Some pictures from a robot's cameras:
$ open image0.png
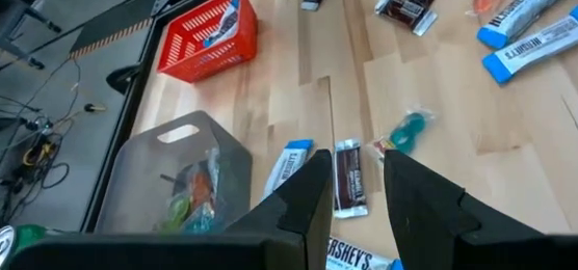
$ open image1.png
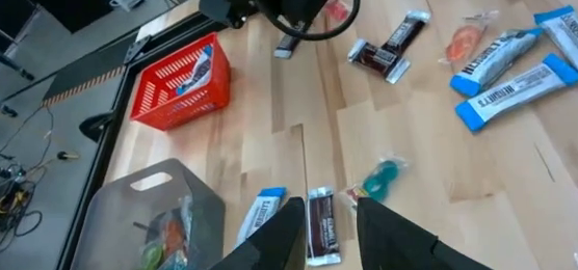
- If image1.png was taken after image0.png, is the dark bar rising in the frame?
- No
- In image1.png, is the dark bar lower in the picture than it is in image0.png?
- Yes
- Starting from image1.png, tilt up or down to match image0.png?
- Down
